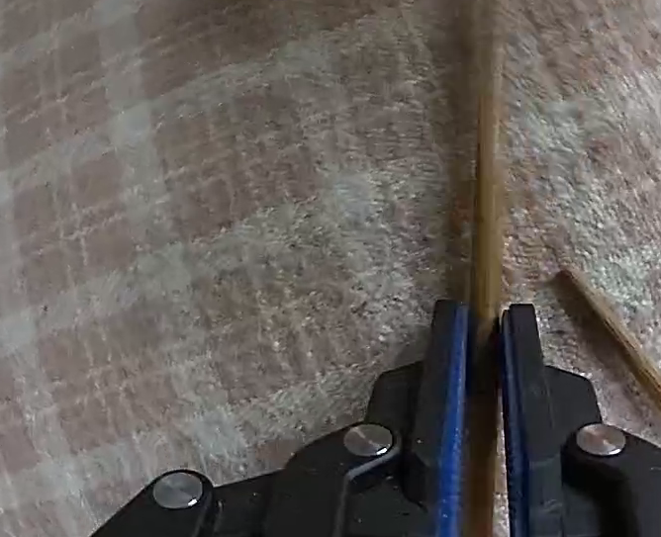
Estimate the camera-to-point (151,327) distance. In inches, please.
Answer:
5.9 inches
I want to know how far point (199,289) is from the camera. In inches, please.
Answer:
5.8 inches
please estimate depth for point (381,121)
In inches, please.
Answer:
5.6 inches
